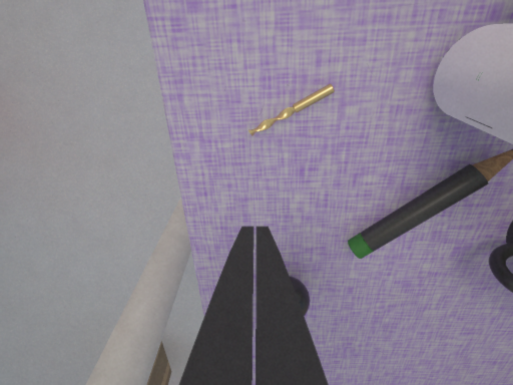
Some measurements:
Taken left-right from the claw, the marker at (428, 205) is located 12.5 cm to the right.
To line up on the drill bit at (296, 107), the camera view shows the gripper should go up.
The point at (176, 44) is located 13.7 cm from the end effector's fingertips.
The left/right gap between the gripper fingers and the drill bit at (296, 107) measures 2.6 cm to the right.
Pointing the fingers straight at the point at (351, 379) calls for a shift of 11.7 cm to the right and 31.1 cm down.
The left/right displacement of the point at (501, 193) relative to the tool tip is 18.8 cm to the right.
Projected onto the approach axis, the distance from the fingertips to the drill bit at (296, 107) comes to 10.8 cm.
